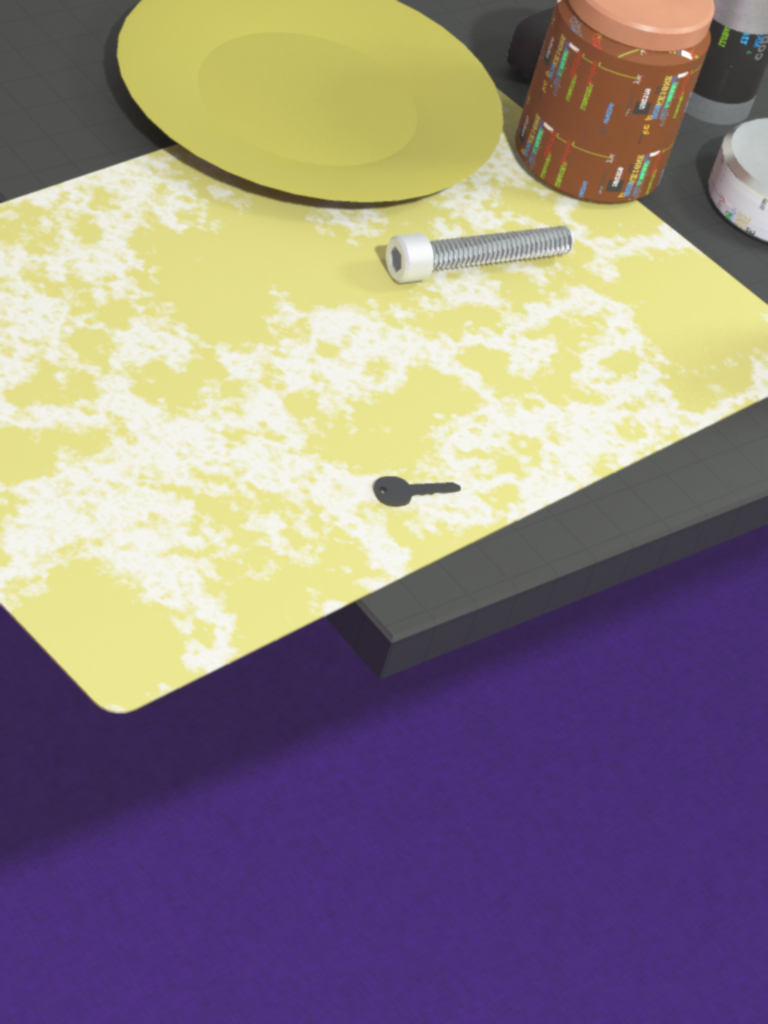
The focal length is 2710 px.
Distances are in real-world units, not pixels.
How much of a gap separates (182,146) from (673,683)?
1221 millimetres

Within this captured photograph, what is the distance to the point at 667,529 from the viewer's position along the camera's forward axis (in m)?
1.331

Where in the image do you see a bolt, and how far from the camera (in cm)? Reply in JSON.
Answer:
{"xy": [471, 250], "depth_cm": 143.0}

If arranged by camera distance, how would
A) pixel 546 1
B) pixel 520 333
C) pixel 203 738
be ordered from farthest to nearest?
pixel 203 738, pixel 546 1, pixel 520 333

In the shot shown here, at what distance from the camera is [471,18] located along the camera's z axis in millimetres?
1631

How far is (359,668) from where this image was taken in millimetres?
2491

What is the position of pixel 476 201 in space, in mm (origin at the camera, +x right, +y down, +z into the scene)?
(51, -171, 1493)

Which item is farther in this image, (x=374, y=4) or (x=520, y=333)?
(x=374, y=4)

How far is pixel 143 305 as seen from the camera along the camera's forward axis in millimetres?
1363

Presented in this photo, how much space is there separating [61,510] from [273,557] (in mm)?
100

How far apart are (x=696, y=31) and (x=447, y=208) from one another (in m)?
0.164

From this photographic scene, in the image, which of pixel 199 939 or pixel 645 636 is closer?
pixel 199 939

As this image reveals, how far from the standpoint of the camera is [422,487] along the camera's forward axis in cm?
130.6

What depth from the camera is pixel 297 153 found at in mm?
1481

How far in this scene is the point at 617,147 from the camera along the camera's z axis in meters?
1.484

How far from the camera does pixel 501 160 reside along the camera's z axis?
60.11 inches

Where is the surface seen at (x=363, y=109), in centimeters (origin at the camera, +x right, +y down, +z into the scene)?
(-1.2, -22.6, 152.6)

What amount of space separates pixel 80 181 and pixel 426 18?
0.888 ft
